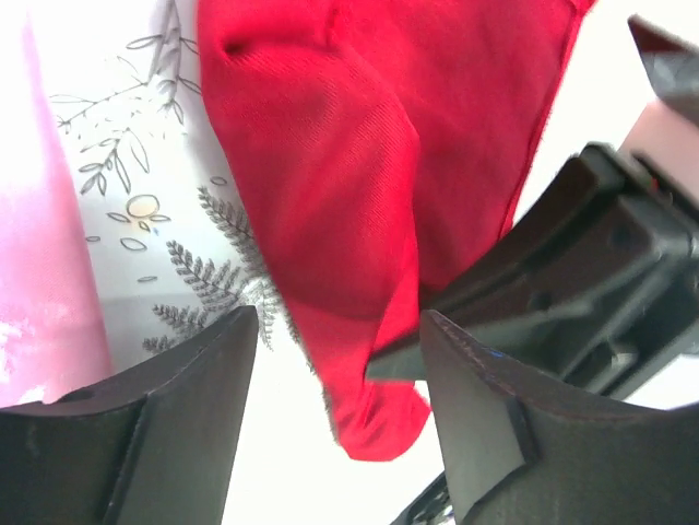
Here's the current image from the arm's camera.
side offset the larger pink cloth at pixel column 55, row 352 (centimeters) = 6.7 left
